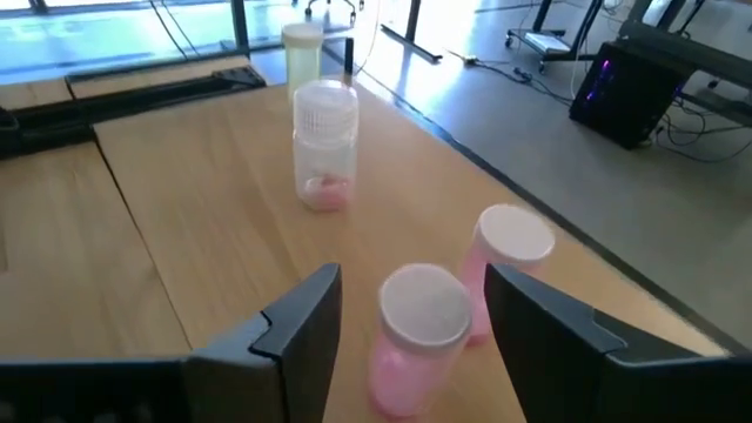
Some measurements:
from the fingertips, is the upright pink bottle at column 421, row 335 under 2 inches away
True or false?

True

